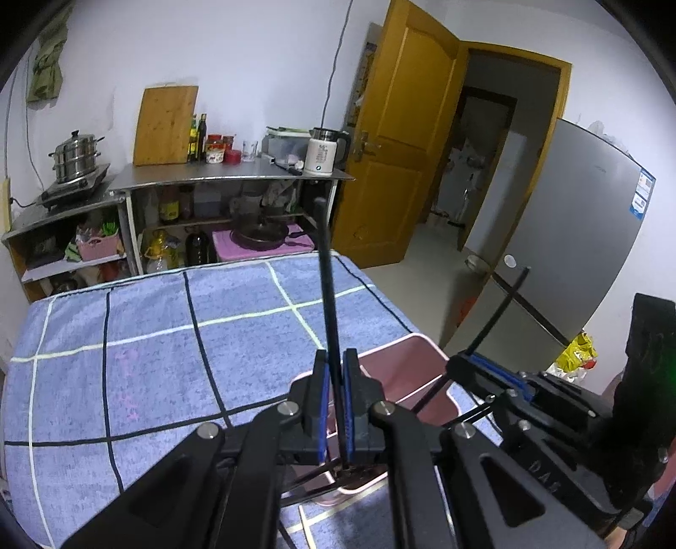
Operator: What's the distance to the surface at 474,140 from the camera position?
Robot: ~108.6 inches
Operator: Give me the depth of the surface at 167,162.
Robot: ~40.2 inches
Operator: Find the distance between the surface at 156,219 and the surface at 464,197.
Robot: ~157.6 inches
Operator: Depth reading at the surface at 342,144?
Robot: ~45.3 inches
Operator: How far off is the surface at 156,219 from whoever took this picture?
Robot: ~44.1 inches
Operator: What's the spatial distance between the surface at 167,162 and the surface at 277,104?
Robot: ~27.9 inches
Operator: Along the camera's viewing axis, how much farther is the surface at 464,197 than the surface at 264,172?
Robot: ~96.7 inches
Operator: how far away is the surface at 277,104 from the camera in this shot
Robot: ~47.7 inches
